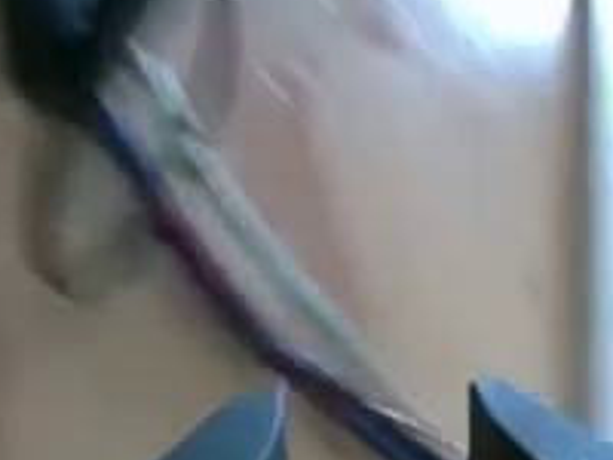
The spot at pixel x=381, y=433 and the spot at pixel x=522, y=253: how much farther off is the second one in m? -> by 0.083m
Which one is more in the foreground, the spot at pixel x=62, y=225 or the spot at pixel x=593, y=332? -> That's the spot at pixel x=62, y=225.
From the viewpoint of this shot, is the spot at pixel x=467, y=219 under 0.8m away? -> Yes
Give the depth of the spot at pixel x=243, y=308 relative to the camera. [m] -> Roughly 0.251m.
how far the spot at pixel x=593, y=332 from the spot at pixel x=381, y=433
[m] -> My estimate is 0.110m.
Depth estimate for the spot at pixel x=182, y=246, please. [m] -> Depth: 0.249m.
